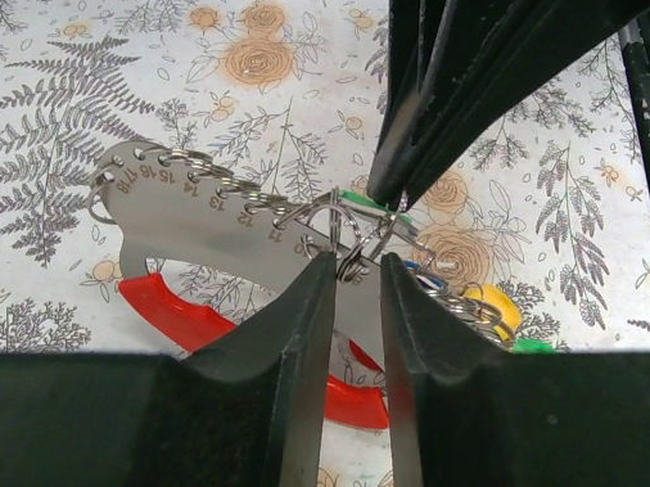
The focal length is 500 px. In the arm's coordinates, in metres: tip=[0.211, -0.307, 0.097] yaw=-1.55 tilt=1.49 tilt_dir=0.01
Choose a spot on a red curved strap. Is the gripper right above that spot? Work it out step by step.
Red curved strap: at (192, 325)
Where the gripper would land: (354, 269)
Gap right in the image ≈ -0.060 m
Gap up in the image ≈ -0.001 m
Image right, in the arm's axes = (cos(yaw), sin(yaw)) = (cos(-1.55), sin(-1.55)) = (0.021, -1.000)
Image up, in the arm's axes = (-sin(yaw), cos(yaw)) = (1.000, 0.021)
Move = gap right × image right + gap up × image up = -0.060 × (0.021, -1.000) + (-0.001) × (1.000, 0.021) = (-0.002, 0.060) m
Goal = tip + move = (0.211, -0.307) + (-0.002, 0.060) = (0.209, -0.247) m
Length of the move = √((-0.002)² + 0.060²) = 0.060 m
Lined up (within 0.02 m)? 0.060 ≥ 0.02, so no
